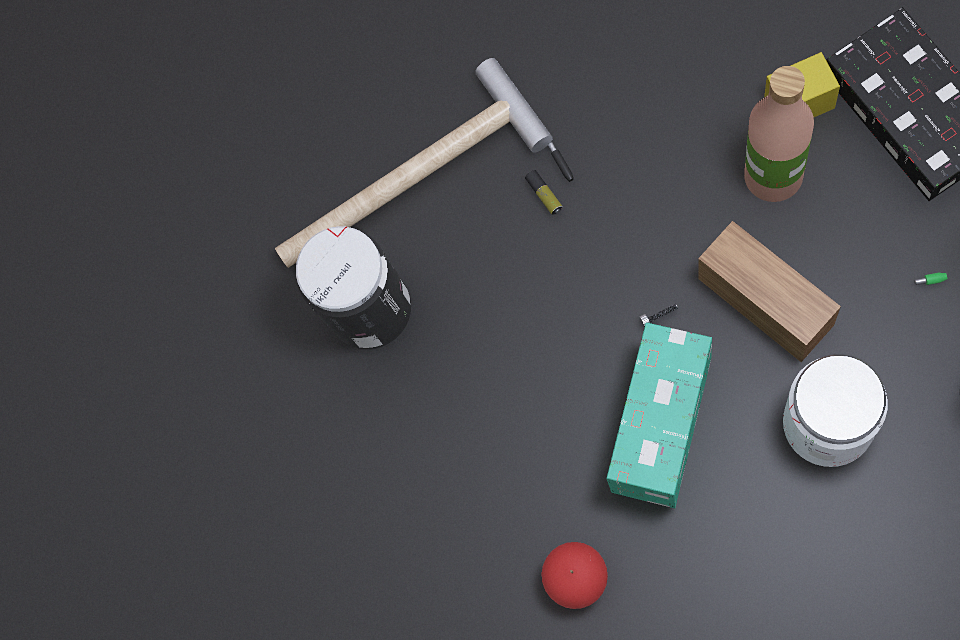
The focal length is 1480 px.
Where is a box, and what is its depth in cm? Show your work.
Location: (660, 415)
Edge pixels: (639, 499), (681, 330)
Apparent size = √((681 − 639)² + (499 − 330)²) = 174 px
Physical size ≈ 16.6 cm
Depth = focal length × physical size ÷ apparent size = 1480 × 16.6 ÷ 174 = 141.2 cm
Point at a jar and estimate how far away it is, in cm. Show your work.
Location: (834, 410)
Edge pixels: (791, 389), (877, 432)
Apparent size = √((877 − 791)² + (432 − 389)²) = 96 px
Physical size ≈ 8.4 cm
Depth = focal length × physical size ÷ apparent size = 1480 × 8.4 ÷ 96 = 129.5 cm
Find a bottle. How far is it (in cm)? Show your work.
Location: (779, 138)
Edge pixels: (748, 130), (811, 137)
Apparent size = √((811 − 748)² + (137 − 130)²) = 63 px
Physical size ≈ 5.9 cm
Depth = focal length × physical size ÷ apparent size = 1480 × 5.9 ÷ 63 = 138.6 cm
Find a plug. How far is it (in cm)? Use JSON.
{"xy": [561, 162], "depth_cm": 155.3}
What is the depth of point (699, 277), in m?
1.50
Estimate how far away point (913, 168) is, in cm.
147.9
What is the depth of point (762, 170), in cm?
144.6
